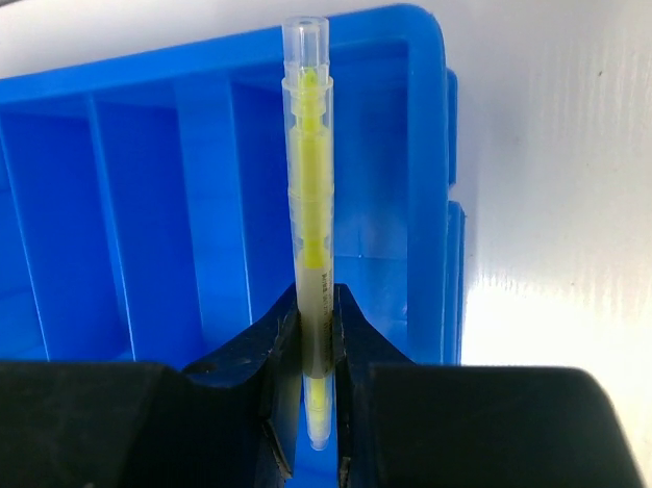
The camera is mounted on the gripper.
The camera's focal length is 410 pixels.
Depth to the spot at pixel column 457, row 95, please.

That's 7.5 inches.

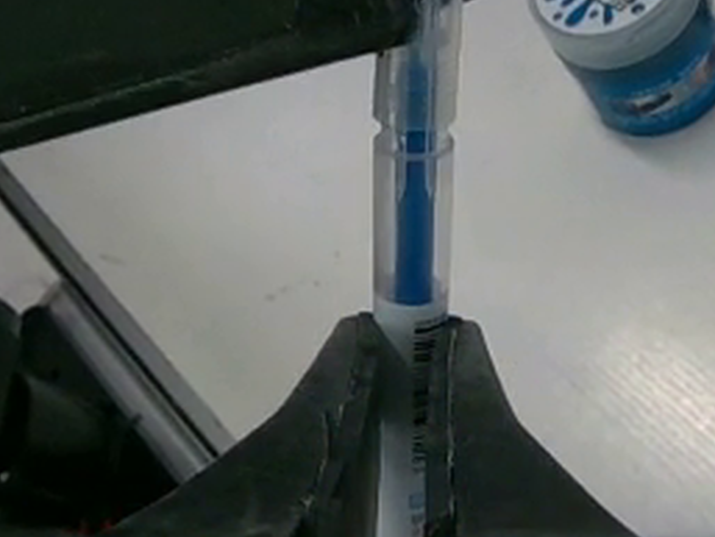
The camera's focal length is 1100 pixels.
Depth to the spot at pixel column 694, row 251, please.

That's 16.0 inches.

